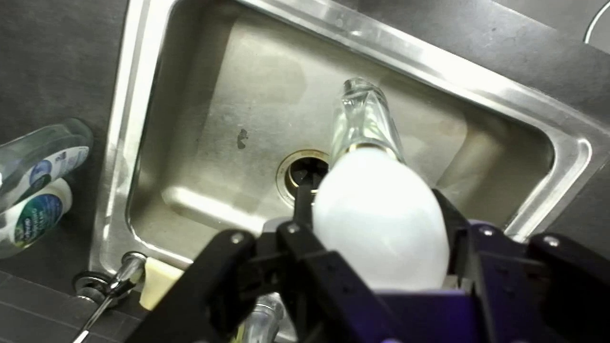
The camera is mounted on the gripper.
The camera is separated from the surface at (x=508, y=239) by 0.118 metres.
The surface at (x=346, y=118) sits 0.207 metres from the camera.
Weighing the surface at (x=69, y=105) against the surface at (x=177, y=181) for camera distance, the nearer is the surface at (x=69, y=105).
